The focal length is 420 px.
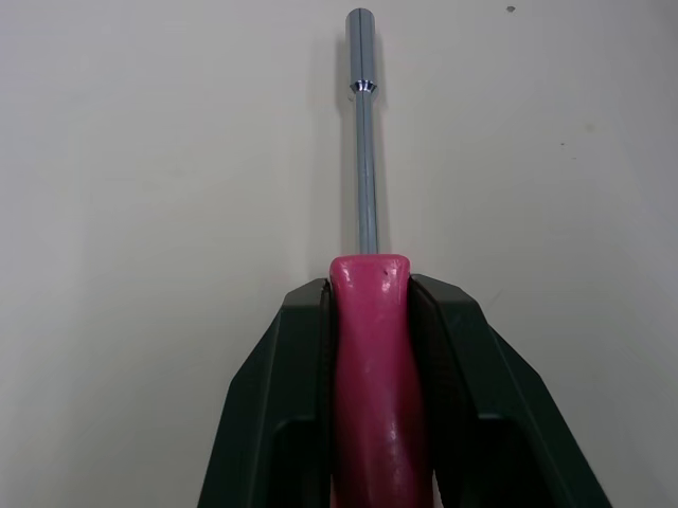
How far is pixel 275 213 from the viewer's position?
0.118 metres

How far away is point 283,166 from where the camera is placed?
0.125 metres

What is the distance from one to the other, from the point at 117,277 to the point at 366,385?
0.251ft

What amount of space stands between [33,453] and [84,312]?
3.4 cm

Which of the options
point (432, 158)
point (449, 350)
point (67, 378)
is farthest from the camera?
point (432, 158)

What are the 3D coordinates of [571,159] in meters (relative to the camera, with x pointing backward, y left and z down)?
(-0.124, -0.071, -0.028)

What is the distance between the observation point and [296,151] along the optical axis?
12.7 cm

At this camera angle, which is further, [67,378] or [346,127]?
[346,127]

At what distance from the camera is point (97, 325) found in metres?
0.107

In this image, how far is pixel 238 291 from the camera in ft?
0.358

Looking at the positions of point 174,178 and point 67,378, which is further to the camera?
point 174,178

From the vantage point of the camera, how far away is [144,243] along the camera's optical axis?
4.56 inches

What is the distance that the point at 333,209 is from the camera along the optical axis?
118 millimetres

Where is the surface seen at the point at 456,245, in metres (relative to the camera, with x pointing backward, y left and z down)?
(-0.112, -0.032, -0.002)

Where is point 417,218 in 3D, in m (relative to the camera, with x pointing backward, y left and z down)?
(-0.116, -0.022, -0.009)

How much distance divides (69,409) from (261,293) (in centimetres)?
5.3

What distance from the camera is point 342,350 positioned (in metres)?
0.081

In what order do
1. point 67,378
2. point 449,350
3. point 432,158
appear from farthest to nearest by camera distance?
point 432,158, point 67,378, point 449,350

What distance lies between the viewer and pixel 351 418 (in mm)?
74

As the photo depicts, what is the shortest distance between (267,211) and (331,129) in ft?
0.111

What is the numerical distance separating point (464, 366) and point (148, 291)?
0.085 m

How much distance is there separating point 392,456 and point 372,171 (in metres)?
0.070

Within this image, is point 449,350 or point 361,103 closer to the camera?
point 449,350
